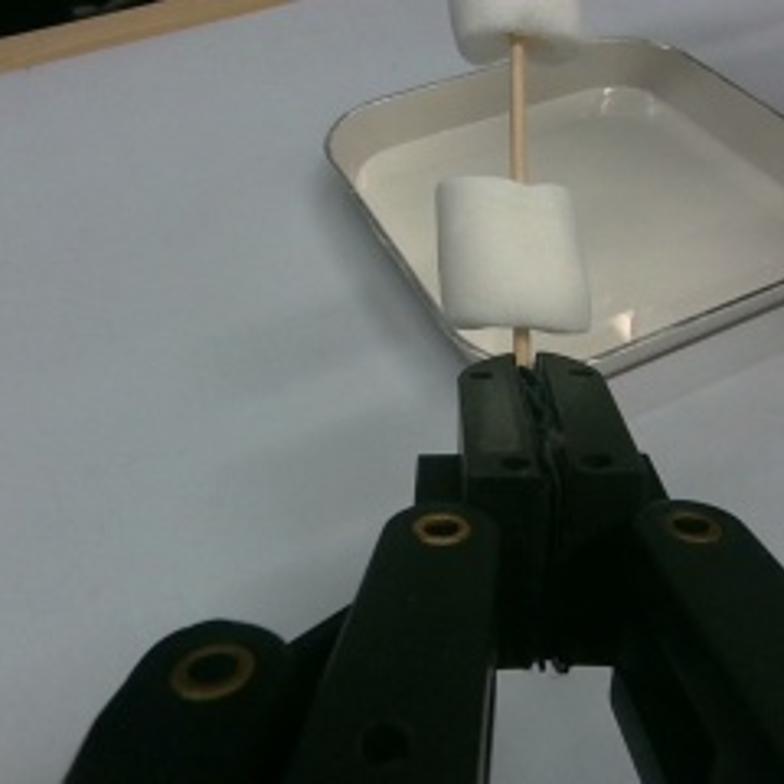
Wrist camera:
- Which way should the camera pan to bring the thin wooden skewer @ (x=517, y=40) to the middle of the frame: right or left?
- right
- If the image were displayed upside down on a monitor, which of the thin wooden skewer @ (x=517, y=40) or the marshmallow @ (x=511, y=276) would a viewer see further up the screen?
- the marshmallow
